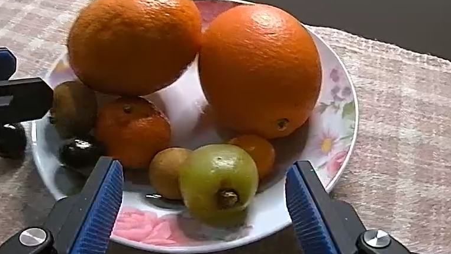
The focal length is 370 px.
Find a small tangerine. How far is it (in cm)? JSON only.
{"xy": [134, 130], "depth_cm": 17.1}
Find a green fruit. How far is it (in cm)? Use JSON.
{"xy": [219, 177], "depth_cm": 13.8}
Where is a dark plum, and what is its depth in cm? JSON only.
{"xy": [9, 140], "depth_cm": 19.3}
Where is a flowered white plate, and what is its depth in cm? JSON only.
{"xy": [341, 80], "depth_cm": 19.6}
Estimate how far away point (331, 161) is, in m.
0.159
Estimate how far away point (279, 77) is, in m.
0.164
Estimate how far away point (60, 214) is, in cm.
8.7
